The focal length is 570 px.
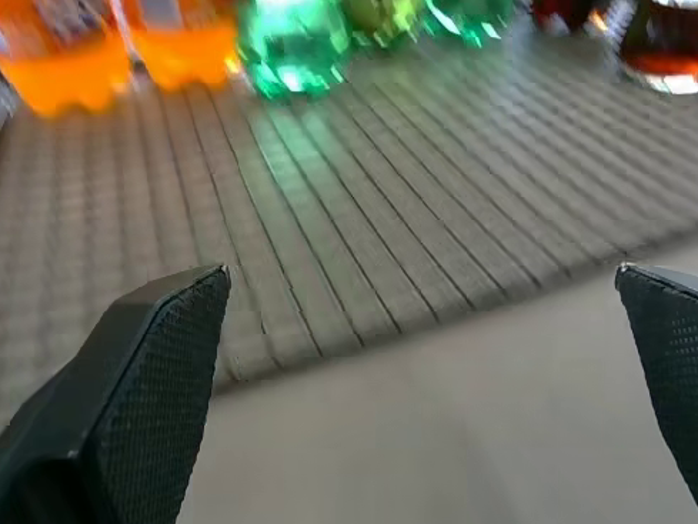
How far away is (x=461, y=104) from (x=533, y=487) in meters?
0.201

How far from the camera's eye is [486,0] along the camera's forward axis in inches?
13.49

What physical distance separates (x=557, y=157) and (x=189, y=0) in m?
0.188

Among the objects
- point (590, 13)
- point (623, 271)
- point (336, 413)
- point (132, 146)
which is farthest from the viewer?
point (590, 13)

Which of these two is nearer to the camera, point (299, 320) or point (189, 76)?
point (299, 320)

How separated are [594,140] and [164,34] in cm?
21.2

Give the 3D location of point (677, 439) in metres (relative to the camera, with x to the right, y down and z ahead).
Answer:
(0.048, 0.026, 0.082)

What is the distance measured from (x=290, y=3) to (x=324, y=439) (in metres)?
0.213

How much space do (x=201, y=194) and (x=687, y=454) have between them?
183mm

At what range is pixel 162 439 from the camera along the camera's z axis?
7.3 cm

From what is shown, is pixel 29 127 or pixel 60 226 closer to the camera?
pixel 60 226

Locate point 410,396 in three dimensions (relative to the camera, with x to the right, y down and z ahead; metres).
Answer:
(0.016, 0.034, 0.146)

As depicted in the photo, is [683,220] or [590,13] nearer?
[683,220]

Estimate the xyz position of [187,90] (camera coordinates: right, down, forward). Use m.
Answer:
(-0.086, -0.092, 0.303)

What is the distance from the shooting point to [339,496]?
0.126 metres

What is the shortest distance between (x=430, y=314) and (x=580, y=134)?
0.135 meters

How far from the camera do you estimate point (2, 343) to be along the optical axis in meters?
0.162

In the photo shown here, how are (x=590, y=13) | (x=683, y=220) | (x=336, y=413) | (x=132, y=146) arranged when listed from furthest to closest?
(x=590, y=13) → (x=132, y=146) → (x=683, y=220) → (x=336, y=413)

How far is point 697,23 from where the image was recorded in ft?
0.921

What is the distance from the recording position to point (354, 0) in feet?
1.060

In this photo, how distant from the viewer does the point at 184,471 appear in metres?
0.080

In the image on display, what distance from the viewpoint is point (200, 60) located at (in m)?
0.293

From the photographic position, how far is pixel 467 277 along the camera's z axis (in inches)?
6.97
